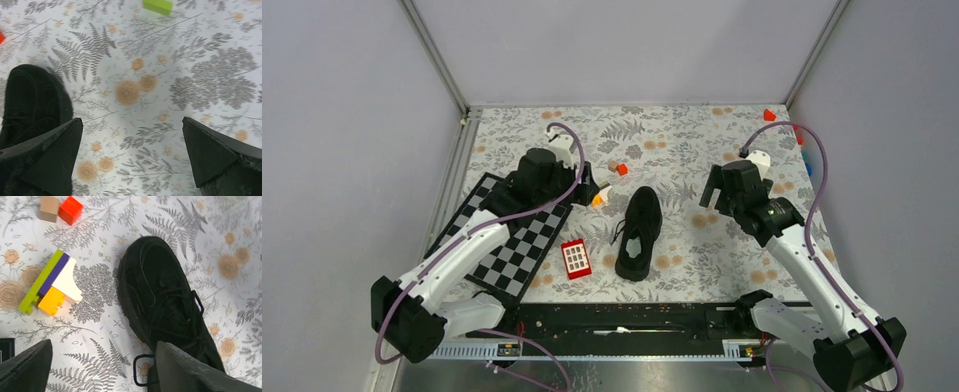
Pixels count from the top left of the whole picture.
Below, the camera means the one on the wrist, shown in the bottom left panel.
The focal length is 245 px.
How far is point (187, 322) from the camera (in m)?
0.294
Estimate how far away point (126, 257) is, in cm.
34.0
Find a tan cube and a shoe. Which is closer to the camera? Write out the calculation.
Tan cube: at (48, 208), depth ≈ 33.5 cm
Shoe: at (165, 303), depth ≈ 30.3 cm
Compare the depths: 30.3 < 33.5
Closer: shoe
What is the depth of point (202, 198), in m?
0.437
